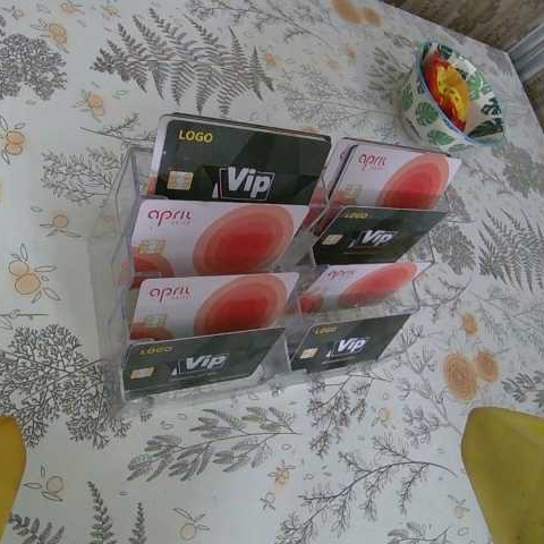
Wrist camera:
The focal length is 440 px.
forward distance from fingertips along the approach axis to the small painted bowl at (x=425, y=121) (m):
0.371
the black VIP credit card at (x=170, y=365) forward offset from the gripper tips along the approach axis (m):
0.113
the black VIP credit card at (x=170, y=365) left-right relation to gripper:
left
